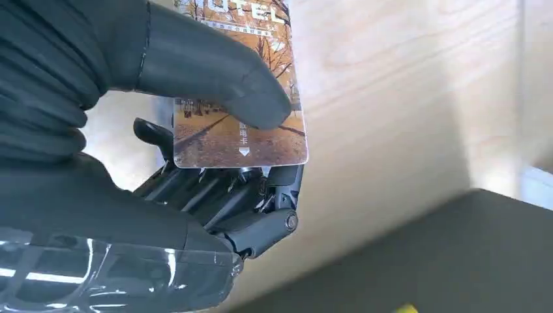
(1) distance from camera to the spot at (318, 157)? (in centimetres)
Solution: about 25.2 cm
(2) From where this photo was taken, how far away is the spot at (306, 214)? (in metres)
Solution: about 0.274 m
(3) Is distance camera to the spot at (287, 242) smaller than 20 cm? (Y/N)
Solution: N
